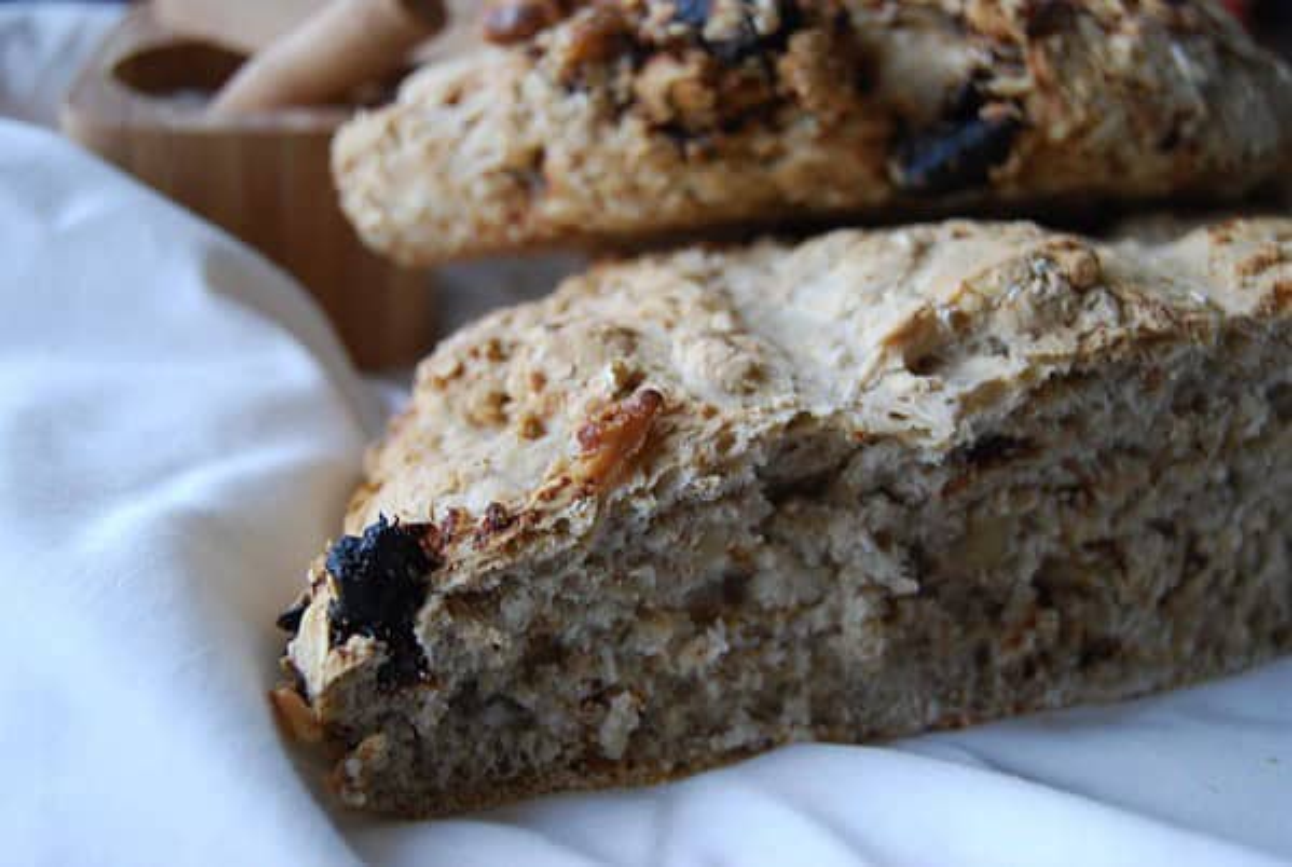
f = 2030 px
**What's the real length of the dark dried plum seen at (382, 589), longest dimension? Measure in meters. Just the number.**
0.024

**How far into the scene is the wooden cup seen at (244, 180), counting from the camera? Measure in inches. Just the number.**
18.1

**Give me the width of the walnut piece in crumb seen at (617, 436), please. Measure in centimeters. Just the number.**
0.8

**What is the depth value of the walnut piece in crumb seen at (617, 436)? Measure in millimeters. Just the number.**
297

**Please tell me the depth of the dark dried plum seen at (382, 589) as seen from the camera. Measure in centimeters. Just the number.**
29.2

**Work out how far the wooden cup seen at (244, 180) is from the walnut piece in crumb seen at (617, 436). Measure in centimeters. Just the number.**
19.3

